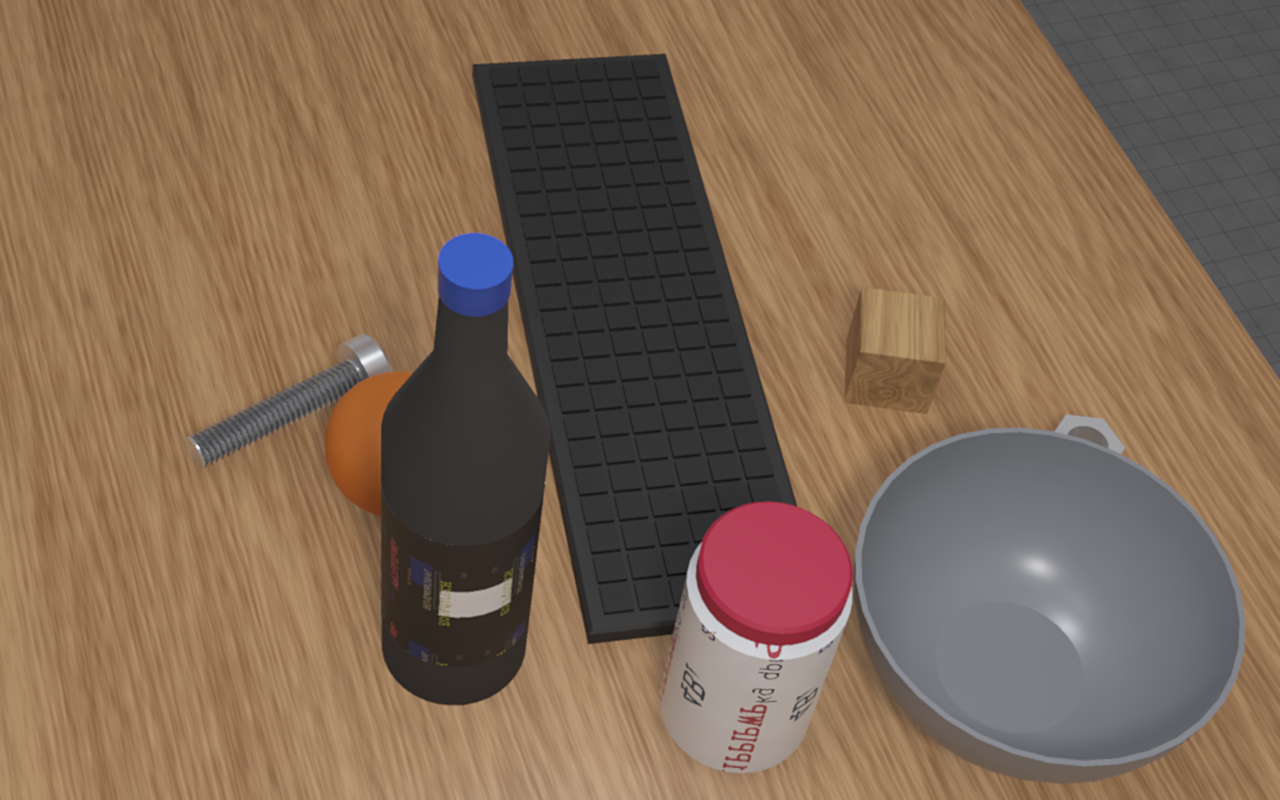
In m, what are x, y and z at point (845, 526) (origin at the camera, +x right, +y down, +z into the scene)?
(0.115, 0.071, 1.082)

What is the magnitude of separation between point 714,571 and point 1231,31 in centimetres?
181.5

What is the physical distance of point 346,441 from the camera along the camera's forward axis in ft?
3.304

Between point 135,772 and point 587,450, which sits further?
point 587,450

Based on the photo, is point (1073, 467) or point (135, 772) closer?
point (135, 772)

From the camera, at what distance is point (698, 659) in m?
0.914

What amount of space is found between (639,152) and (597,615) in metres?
0.341

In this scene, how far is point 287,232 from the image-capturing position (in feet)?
3.843

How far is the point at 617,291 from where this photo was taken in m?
1.148

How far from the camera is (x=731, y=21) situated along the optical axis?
1.331 m

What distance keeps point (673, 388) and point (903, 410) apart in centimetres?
14.0

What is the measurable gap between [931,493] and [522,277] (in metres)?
0.282

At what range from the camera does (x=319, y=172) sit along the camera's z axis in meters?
1.204

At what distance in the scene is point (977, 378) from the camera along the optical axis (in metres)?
1.158

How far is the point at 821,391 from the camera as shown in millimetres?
1140

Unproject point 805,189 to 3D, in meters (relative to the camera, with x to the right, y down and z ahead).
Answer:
(0.107, -0.136, 1.240)

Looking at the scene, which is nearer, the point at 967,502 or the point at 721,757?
the point at 721,757
